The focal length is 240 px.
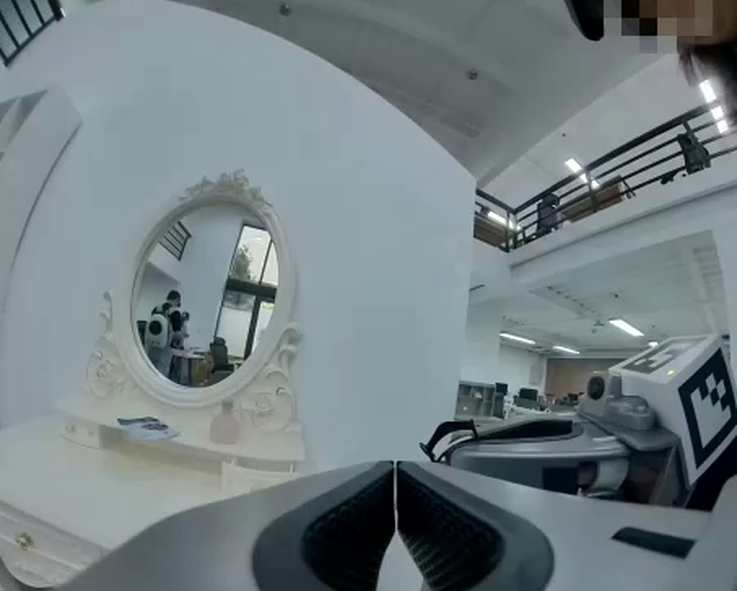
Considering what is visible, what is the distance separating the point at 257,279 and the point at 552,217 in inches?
132.86

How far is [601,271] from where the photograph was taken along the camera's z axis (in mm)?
1848

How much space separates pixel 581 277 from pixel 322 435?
113.66 inches

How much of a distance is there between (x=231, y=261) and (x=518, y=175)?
4.637 metres

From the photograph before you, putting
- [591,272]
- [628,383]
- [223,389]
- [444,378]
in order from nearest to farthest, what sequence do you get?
[628,383] → [223,389] → [444,378] → [591,272]

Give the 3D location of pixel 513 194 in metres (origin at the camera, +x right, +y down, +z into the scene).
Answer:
(2.369, -1.797, 3.673)

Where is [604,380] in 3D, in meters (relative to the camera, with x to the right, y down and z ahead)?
(0.175, 0.057, 0.126)

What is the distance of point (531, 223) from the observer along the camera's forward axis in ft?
9.298

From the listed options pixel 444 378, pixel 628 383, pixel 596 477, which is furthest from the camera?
pixel 444 378

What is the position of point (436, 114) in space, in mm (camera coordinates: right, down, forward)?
(815, -2419, 2886)

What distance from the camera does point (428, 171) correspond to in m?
0.955

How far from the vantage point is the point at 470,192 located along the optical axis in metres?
1.007

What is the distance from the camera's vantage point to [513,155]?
2.963 meters

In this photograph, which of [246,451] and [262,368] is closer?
[246,451]

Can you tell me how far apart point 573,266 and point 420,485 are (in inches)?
105.52

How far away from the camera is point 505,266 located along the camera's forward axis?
114.12 inches

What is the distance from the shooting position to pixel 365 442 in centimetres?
67.0

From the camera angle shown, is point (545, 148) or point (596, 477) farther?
point (545, 148)

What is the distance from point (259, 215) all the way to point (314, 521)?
80.3 centimetres

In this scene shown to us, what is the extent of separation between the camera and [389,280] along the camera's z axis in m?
0.804

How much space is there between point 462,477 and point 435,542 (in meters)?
0.028

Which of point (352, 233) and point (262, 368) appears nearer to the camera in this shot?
point (262, 368)

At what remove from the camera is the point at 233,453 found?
464 millimetres
